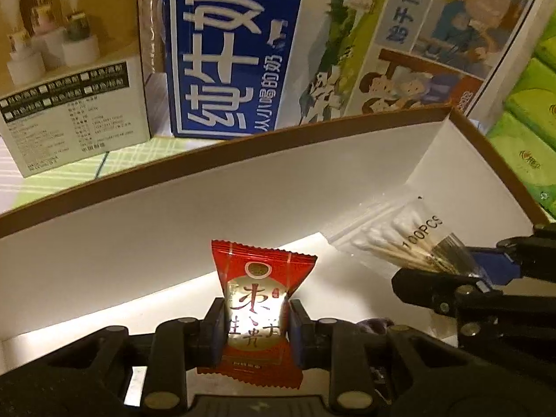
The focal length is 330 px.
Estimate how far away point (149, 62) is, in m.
0.248
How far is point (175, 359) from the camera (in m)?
0.078
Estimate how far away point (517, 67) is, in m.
0.240
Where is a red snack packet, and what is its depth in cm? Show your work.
Pixel: (258, 279)
Endpoints: (248, 383), (264, 248)
Apparent size = sqrt((264 - 248)^2 + (383 - 248)^2) = 136 px
Physical size: about 6.2 cm
Distance = focal length * physical size / apparent size = 330 * 6.2 / 136 = 15.0 cm
